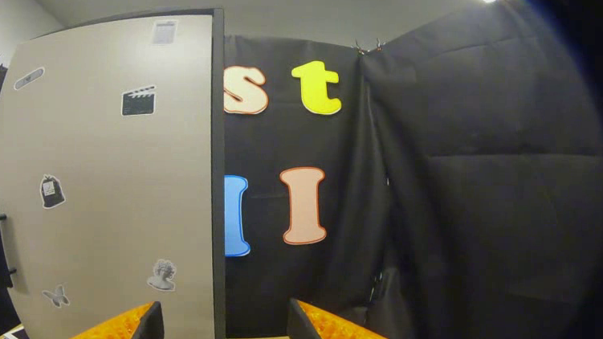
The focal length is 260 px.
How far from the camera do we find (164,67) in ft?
0.94

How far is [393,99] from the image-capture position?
89.5cm

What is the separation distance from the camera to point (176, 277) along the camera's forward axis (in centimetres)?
27.0

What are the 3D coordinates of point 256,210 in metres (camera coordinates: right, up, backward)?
(-0.146, -0.154, -0.828)

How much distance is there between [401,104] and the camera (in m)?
0.86

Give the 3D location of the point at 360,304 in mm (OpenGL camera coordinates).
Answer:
(263, -552, -843)

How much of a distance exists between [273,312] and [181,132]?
83.2 cm

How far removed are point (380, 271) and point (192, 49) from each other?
0.94 metres

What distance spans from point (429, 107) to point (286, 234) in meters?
0.69

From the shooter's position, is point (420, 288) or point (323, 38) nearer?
point (420, 288)

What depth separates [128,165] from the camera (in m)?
0.26

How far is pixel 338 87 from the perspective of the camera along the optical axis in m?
1.02

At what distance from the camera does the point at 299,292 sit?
2.812 feet

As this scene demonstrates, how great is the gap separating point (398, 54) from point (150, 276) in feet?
3.54

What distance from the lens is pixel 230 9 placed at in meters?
0.95

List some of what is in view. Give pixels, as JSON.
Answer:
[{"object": "cabinet door", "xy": [110, 208]}]

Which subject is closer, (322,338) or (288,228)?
(322,338)

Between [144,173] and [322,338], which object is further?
[144,173]
